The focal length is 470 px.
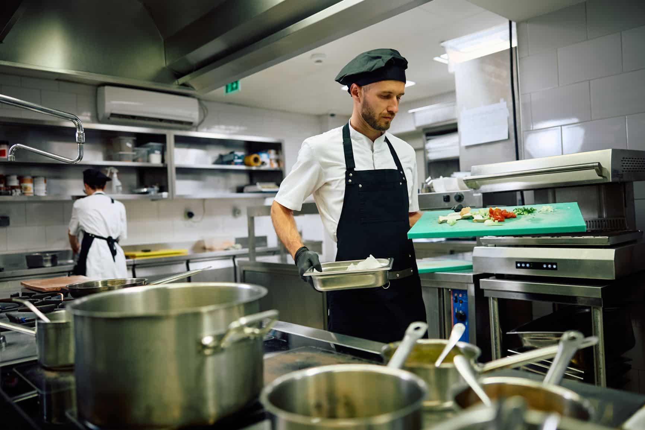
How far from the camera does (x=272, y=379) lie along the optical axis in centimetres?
83

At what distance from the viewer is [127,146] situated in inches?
199

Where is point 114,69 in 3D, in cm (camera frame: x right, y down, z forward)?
(-90, -63, 203)

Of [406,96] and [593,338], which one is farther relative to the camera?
[406,96]

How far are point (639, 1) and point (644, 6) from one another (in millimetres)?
42

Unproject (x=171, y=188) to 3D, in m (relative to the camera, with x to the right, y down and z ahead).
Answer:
(-1.66, -0.29, 5.20)

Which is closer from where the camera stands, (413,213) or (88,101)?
(413,213)

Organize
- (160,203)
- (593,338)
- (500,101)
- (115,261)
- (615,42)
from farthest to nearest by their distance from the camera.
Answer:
(160,203) → (115,261) → (500,101) → (615,42) → (593,338)

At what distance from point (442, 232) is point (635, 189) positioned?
4.40 ft

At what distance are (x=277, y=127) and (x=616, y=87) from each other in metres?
4.68

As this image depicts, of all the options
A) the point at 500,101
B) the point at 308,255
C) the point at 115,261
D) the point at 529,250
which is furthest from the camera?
the point at 115,261

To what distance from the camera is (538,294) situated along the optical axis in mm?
2131

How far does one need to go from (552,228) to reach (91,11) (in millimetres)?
2174

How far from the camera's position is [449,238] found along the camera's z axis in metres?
3.99

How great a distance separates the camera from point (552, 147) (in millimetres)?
3008

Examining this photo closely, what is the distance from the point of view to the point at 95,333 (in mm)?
620

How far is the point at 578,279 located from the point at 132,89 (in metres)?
4.48

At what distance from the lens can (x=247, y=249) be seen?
559 cm

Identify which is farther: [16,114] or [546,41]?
[16,114]

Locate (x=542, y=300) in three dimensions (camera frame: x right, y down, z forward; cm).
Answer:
(98, 38, 211)

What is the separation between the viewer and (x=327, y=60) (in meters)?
4.48

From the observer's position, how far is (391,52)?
6.02 ft

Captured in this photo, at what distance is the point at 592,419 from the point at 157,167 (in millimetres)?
5358
